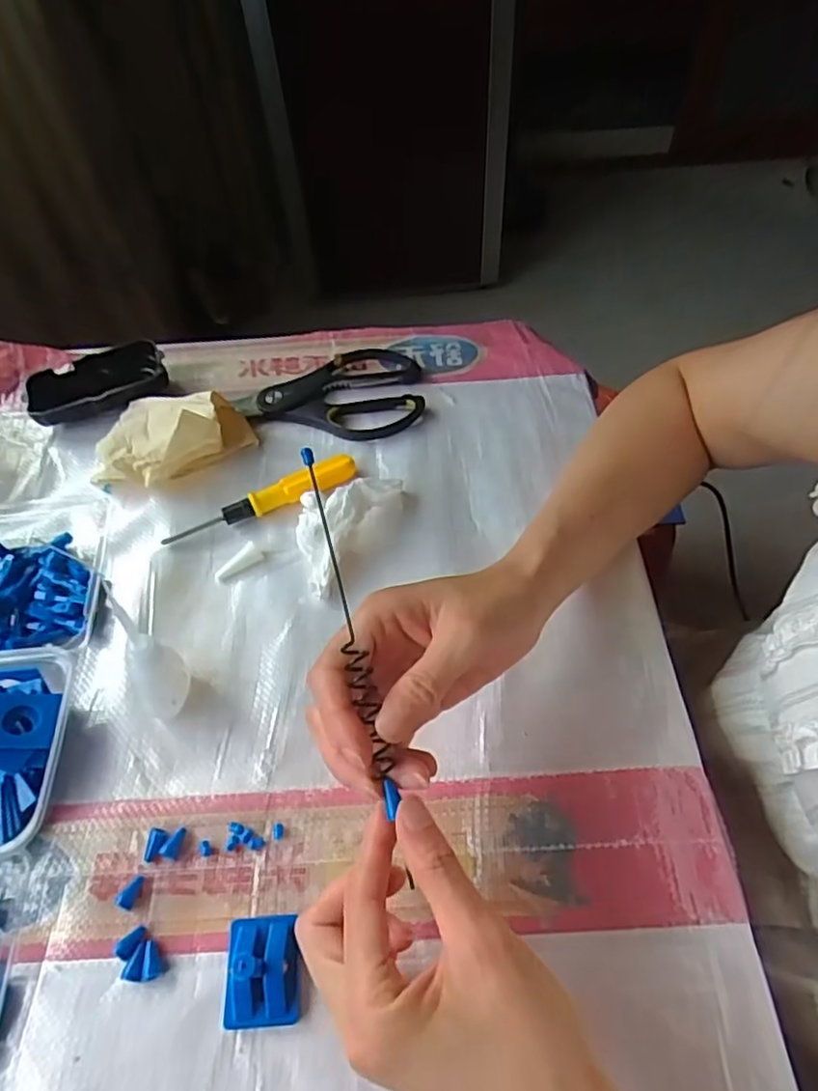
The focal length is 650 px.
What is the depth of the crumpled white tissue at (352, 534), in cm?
43.9
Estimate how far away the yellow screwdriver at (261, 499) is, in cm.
46.5
